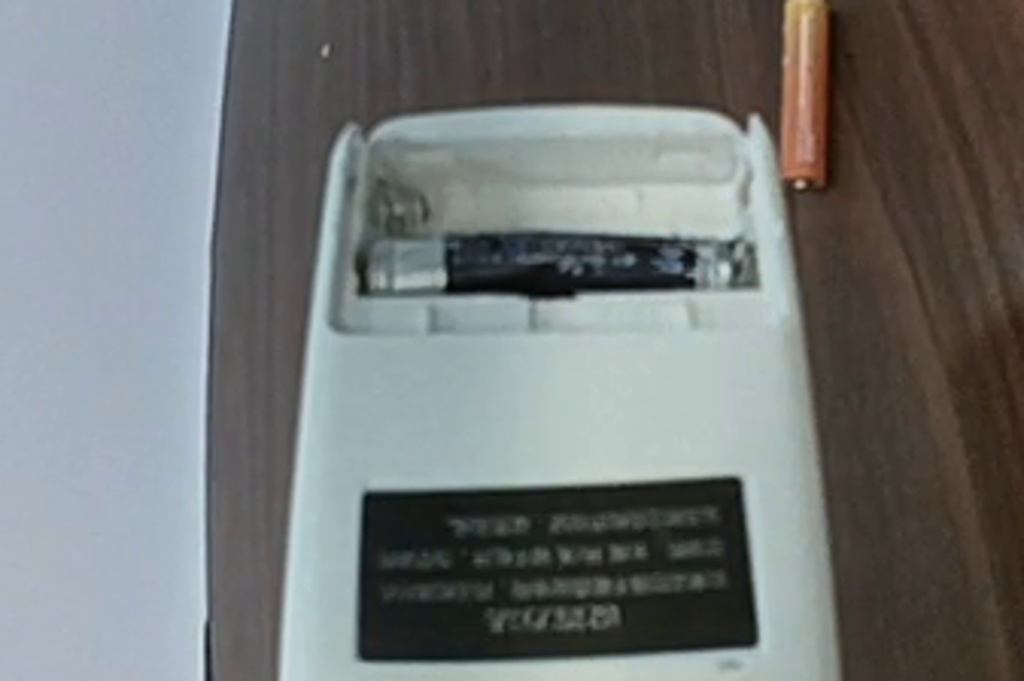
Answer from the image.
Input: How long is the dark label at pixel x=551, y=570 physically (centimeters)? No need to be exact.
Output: about 4 centimeters
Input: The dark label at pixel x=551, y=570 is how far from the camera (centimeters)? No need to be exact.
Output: about 9 centimeters
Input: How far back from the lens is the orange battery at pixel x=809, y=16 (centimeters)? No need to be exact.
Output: about 22 centimeters
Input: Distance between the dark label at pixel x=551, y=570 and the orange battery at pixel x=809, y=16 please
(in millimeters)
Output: about 166 millimeters
